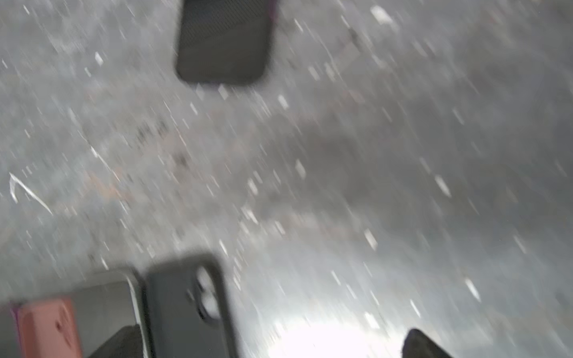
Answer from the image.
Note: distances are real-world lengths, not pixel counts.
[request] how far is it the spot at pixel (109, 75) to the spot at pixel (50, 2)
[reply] About 107 millimeters, straight-line.
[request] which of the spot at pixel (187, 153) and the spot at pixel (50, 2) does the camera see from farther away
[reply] The farther one is the spot at pixel (50, 2).
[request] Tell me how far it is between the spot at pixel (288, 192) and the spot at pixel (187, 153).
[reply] Somewhere around 87 millimeters.
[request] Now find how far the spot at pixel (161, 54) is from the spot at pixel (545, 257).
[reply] 283 millimeters or so.
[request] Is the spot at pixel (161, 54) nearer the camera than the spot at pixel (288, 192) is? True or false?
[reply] False.
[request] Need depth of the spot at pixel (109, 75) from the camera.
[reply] It's about 231 millimeters away.
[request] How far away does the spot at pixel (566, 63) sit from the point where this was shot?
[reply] It's about 150 millimeters away.
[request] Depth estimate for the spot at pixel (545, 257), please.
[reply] About 149 millimeters from the camera.
